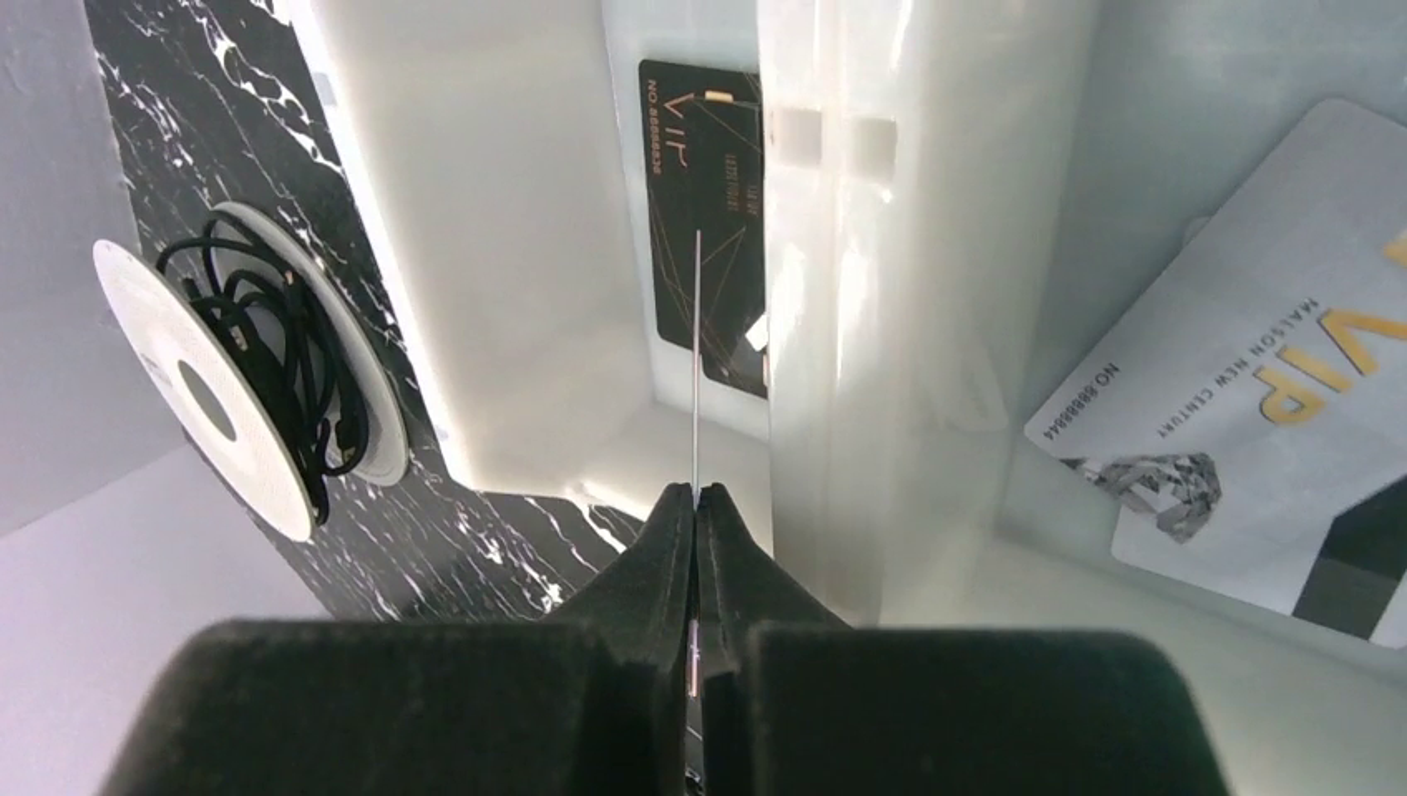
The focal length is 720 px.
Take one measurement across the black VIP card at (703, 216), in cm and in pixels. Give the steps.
True size ~ 9.1 cm
Edges: (699, 67), (709, 376)
Apparent size = sqrt((709 - 699)**2 + (376 - 67)**2) = 309 px
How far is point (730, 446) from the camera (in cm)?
23.3
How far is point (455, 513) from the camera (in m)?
0.44
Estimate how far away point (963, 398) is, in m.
0.13
